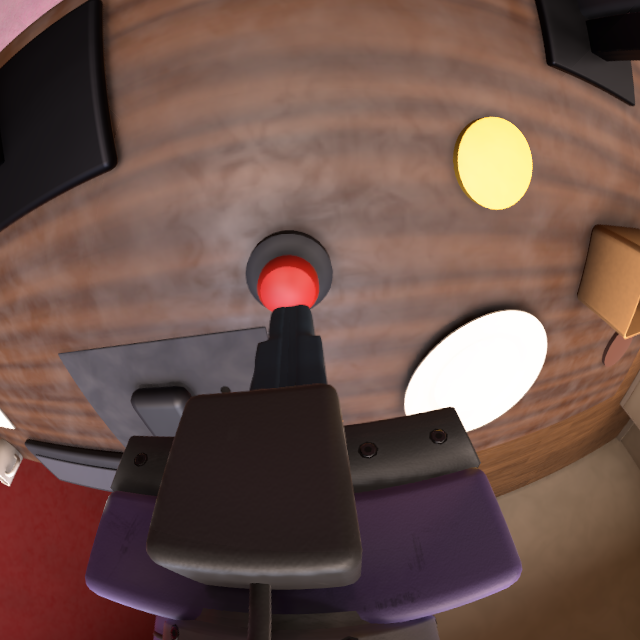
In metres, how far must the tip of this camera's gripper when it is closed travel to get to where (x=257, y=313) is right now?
0.108

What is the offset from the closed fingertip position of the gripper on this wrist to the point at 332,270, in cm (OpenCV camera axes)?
(2.3, -4.2, 6.7)

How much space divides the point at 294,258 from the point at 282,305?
33 millimetres

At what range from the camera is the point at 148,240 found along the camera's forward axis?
0.213 m

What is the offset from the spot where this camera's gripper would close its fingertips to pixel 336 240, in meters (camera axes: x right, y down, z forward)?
(0.027, -0.067, 0.069)

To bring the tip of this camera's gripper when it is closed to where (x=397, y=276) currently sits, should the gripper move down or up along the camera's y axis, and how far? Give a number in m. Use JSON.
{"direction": "up", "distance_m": 0.042}

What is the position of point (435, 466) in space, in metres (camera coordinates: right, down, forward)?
(0.026, 0.033, 0.058)

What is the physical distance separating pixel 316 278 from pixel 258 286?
0.041 meters

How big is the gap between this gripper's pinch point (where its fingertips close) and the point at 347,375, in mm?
160

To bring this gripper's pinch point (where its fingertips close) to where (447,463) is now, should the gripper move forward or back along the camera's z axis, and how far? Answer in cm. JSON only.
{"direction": "back", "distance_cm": 10.0}

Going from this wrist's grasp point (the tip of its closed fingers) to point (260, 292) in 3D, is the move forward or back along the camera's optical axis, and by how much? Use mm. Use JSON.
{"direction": "forward", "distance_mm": 43}

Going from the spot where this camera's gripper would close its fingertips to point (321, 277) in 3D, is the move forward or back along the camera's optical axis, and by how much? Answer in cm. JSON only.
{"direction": "forward", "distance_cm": 6.7}

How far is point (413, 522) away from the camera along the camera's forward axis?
0.154 feet

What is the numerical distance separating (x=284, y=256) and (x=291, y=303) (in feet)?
0.108

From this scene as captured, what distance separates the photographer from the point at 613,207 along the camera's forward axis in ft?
0.681

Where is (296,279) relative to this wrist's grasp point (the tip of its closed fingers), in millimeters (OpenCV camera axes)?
(-2, -31, 37)

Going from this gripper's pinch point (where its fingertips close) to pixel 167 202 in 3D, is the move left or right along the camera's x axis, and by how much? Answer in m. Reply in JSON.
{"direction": "left", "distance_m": 0.106}

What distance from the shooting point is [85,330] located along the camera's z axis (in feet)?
0.830

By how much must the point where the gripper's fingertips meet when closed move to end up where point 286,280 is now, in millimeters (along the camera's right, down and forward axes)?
(-9, -31, 36)

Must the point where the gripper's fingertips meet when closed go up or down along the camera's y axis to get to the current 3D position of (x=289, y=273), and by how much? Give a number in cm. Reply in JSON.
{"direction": "up", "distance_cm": 3.5}
